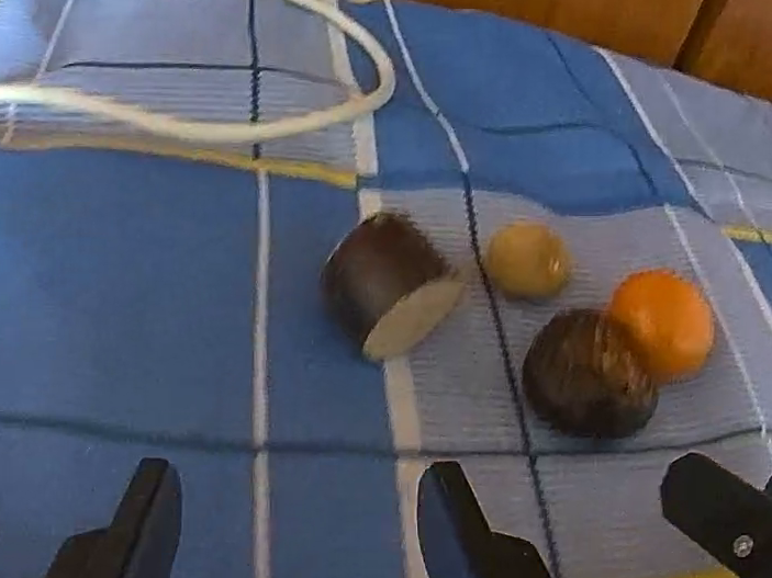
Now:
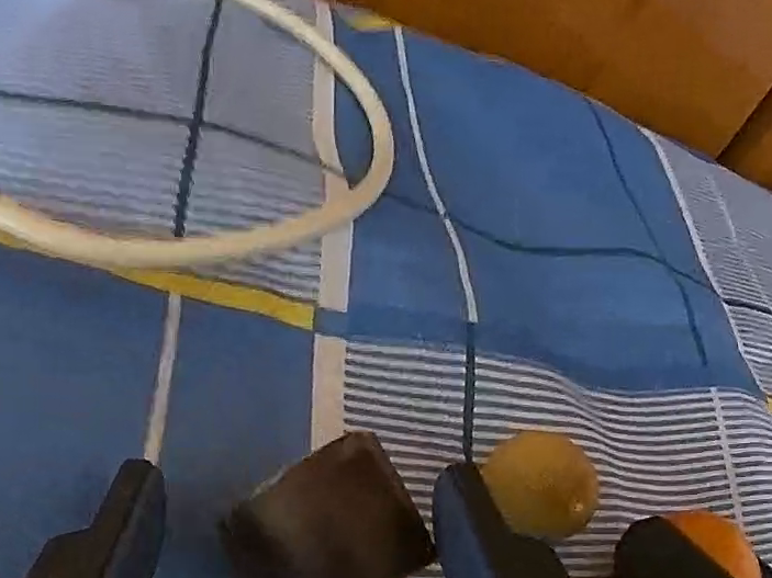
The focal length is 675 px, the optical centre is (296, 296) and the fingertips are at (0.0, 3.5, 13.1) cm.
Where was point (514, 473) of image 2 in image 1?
[509, 245]
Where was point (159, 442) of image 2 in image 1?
[267, 258]
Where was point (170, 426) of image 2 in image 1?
[273, 248]
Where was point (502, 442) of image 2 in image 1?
[498, 233]
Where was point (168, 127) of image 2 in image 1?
[235, 72]
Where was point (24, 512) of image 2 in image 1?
[182, 307]
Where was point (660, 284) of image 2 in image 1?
[611, 145]
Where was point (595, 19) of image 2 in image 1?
out of view
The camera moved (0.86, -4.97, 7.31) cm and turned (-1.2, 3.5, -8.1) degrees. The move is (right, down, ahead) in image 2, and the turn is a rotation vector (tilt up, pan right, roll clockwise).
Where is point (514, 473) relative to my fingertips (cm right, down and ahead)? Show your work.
Match in image 1: (509, 245)
Lens distortion: noticeable, but triangulation still works here
With the camera's turn undone = (509, 245) rotated by (1.2, -3.5, 8.1) degrees = (471, 259)
Shift in y = 259 - 473 = -214 px
Pixels from centre = 259 - 296 = -37 px
Depth = (focal length * move down - pixels from centre * move ahead) / shift = (675 * (-4.97) - (-37) * 7.31) / (-214) = (-3354.75 - (-270.47)) / (-214) = -3084.28 / (-214) = 14.4 cm
Right of the camera: about 5.0 cm
Down from the camera: about 4.0 cm
From the fingertips = (right, down, depth) - fingertips = (5.0, 4.0, 14.4) - (0.0, 3.5, 13.1) = (5.0, 0.5, 1.3) cm
Between the fingers? maybe
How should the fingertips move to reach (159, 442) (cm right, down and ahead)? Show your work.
Match in image 1: (267, 258)
Lens distortion: small
With the camera's turn undone = (267, 258) rotated by (1.2, -3.5, 8.1) degrees = (232, 237)
Shift in y = 237 - 442 = -205 px
Pixels from centre = 237 - 296 = -59 px
Depth = (focal length * move down - pixels from centre * move ahead) / shift = (675 * (-4.97) - (-59) * 7.31) / (-205) = (-3354.75 - (-431.29)) / (-205) = -2923.46 / (-205) = 14.3 cm
Right of the camera: about -3.0 cm
Down from the camera: about 3.2 cm
From the fingertips = (right, down, depth) - fingertips = (-3.0, 3.2, 14.3) - (0.0, 3.5, 13.1) = (-3.0, -0.3, 1.2) cm
Between the fingers? maybe
